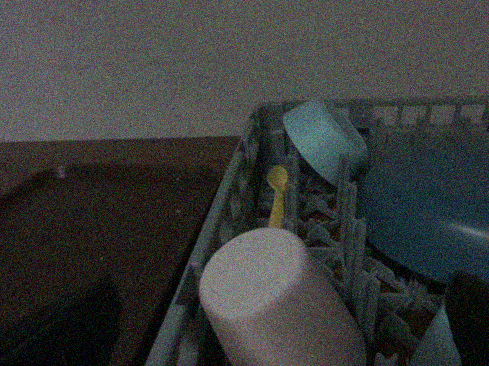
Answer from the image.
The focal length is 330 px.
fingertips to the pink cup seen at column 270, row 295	0.047 meters
